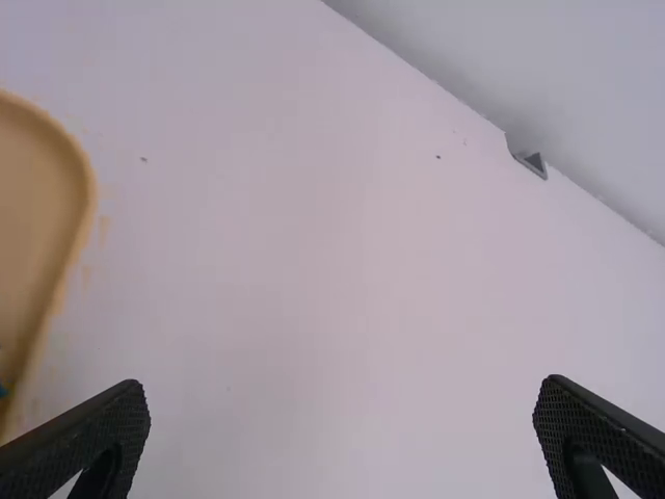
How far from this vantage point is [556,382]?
0.087 meters

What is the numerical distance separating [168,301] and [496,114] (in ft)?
1.270

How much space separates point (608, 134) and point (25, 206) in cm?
51.9

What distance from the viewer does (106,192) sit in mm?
159

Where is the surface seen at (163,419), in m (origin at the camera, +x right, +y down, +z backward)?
(-0.063, 0.059, -0.143)

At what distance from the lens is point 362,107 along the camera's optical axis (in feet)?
0.932

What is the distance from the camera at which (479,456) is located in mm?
229

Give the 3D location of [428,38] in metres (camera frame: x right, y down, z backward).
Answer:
(0.076, -0.187, -0.351)

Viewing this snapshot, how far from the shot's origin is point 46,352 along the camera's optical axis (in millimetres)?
130

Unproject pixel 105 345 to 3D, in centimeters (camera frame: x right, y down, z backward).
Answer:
(-8.2, 3.2, -14.1)

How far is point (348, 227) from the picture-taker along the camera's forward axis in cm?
23.3

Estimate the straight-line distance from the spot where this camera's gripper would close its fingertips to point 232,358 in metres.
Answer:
0.085

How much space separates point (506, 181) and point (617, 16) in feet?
0.503

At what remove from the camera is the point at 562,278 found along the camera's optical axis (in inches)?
14.73

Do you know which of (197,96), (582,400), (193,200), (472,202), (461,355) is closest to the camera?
(582,400)

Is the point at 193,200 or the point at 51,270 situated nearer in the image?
the point at 51,270

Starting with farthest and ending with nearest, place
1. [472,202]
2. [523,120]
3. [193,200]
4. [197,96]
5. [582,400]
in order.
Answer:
[523,120], [472,202], [197,96], [193,200], [582,400]

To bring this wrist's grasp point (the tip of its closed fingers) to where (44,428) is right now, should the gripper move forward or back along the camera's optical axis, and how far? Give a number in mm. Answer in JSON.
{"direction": "back", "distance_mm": 26}

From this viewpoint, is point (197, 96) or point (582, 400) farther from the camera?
point (197, 96)

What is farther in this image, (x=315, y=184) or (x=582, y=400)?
(x=315, y=184)

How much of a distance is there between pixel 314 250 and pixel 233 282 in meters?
0.049

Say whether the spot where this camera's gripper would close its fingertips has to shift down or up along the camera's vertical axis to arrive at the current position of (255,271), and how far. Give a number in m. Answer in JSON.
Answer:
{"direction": "up", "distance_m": 0.026}

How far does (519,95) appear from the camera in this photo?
401 mm

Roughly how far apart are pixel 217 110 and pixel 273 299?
0.102m

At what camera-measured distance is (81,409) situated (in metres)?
0.076

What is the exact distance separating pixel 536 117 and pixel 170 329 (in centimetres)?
42.1

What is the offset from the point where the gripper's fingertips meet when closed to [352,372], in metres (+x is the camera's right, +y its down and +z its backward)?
(0.005, 0.024, -0.104)
